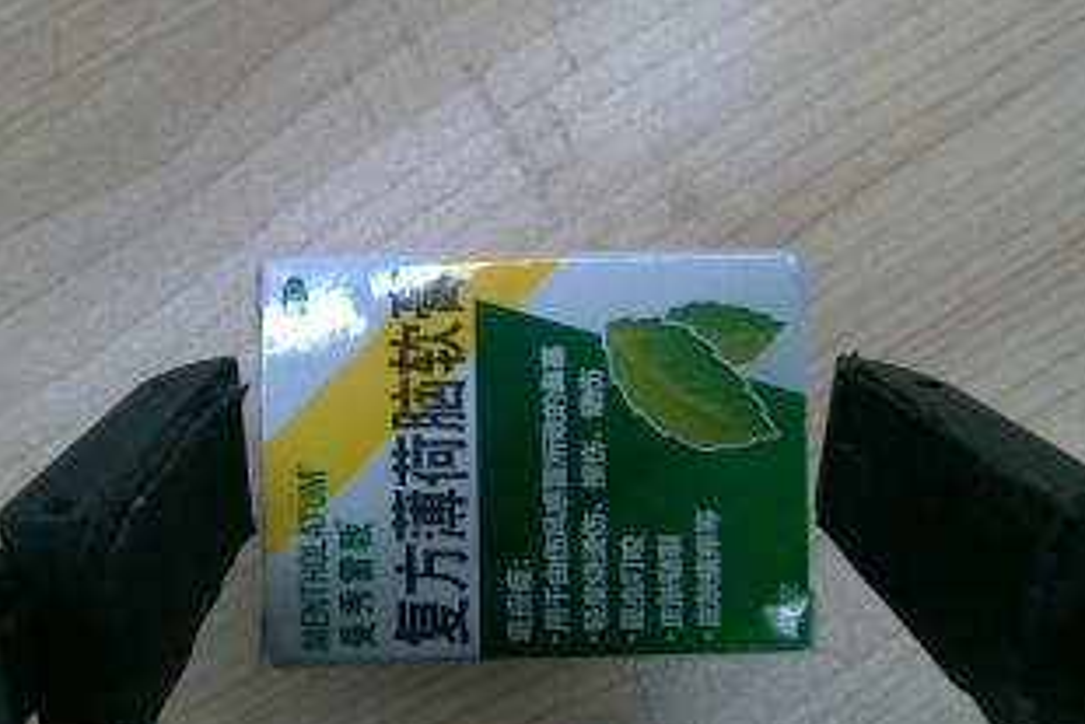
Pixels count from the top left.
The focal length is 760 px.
estimated width of the Mentholatum ointment box ... 5.7 centimetres
the Mentholatum ointment box range from camera ... 8.0 centimetres
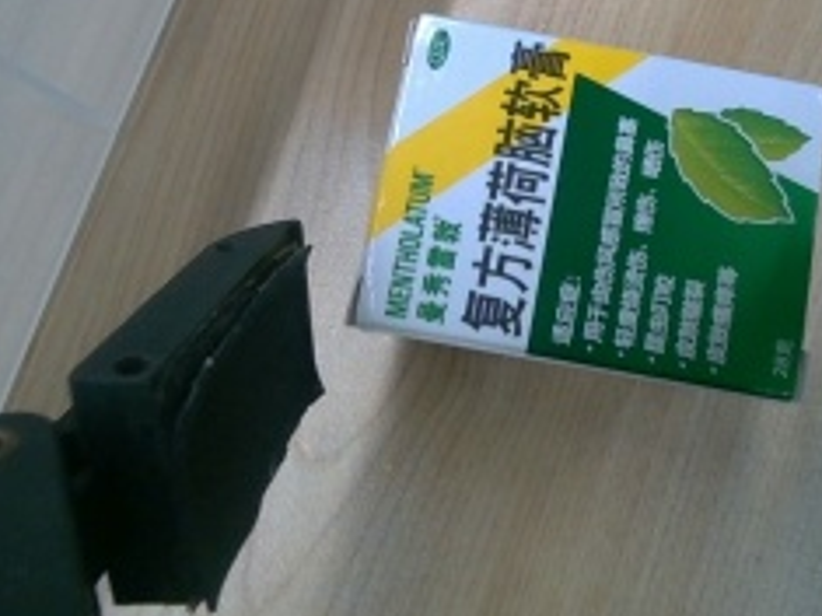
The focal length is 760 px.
the Mentholatum ointment box range from camera ... 10.6 centimetres
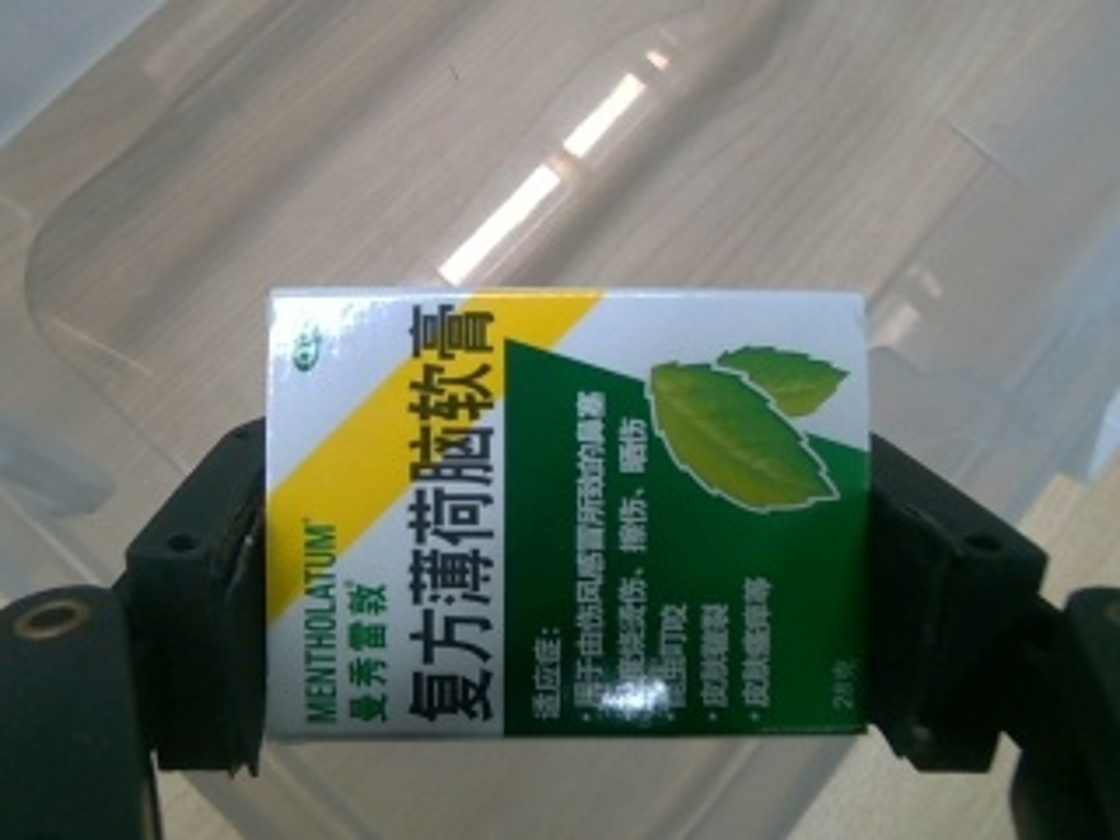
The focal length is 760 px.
the Mentholatum ointment box range from camera ... 7.7 centimetres
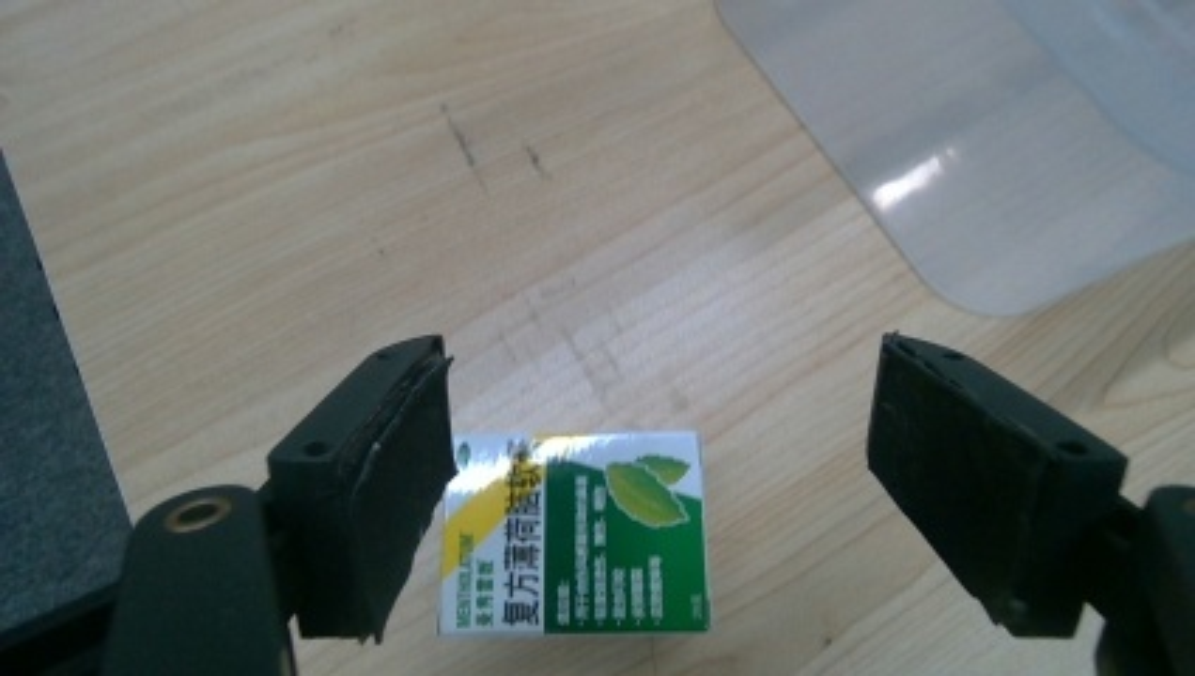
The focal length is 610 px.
the Mentholatum ointment box range from camera ... 13.7 centimetres
